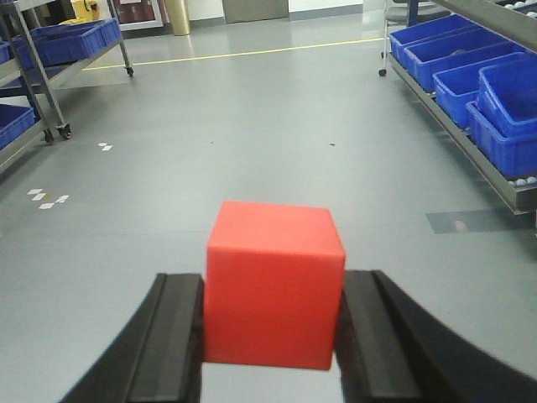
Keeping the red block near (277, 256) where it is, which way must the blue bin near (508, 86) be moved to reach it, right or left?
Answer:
left
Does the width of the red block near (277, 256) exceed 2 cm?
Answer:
yes
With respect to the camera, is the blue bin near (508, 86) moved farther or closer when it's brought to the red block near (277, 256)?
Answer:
closer
